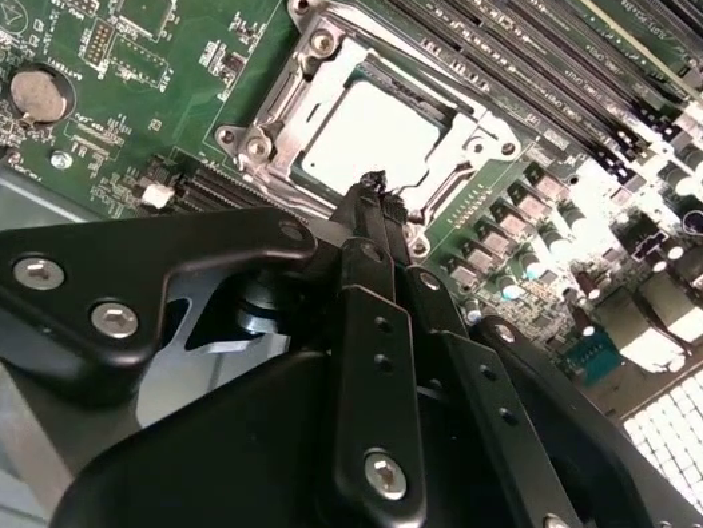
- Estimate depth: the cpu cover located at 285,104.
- ~190 millimetres
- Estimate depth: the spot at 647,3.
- ~172 millimetres
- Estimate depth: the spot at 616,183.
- ~216 millimetres
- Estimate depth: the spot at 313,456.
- ~71 millimetres
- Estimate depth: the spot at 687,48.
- ~184 millimetres
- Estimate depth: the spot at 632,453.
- ~96 millimetres
